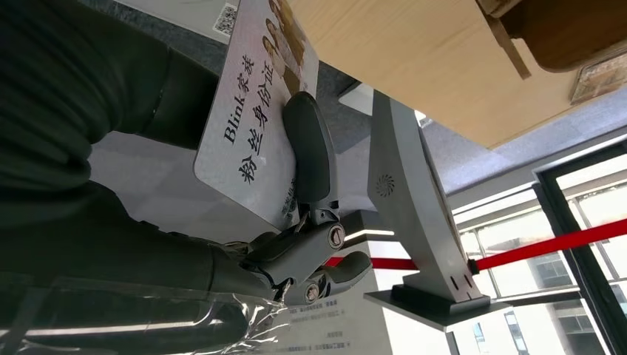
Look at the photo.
Could you estimate how far point (538, 44) is from the camera?
0.124 metres

Tell me the distance from the viewpoint to point (566, 46).
0.116 metres

Is point (339, 150) more remote from the camera than point (562, 46)?
yes

What's the 3D distance point (590, 52) to point (562, 46)?
0.010 metres

What's the distance from my viewpoint to point (590, 52)?
0.111 metres

What's the z-distance of point (588, 15) from the camera?
0.112 metres

Measure the straight-line distance from point (588, 15) to point (566, 46).
0.011 metres

